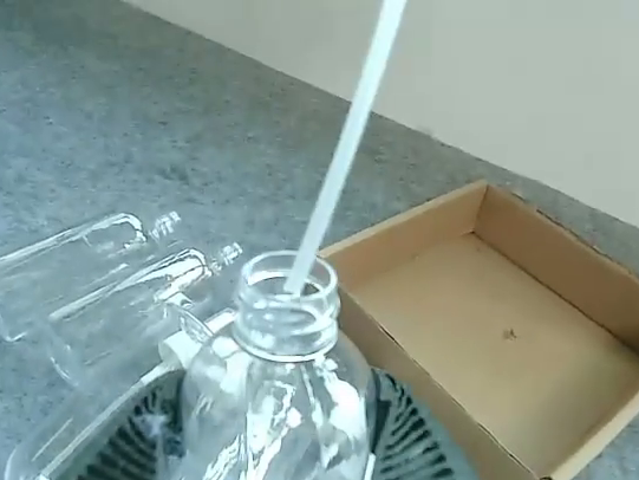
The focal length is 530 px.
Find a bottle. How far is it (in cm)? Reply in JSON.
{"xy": [274, 390], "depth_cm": 10.6}
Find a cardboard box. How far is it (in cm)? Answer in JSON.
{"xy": [523, 336], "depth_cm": 31.4}
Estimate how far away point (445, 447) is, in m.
0.095
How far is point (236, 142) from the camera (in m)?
0.424
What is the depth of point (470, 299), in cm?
33.0
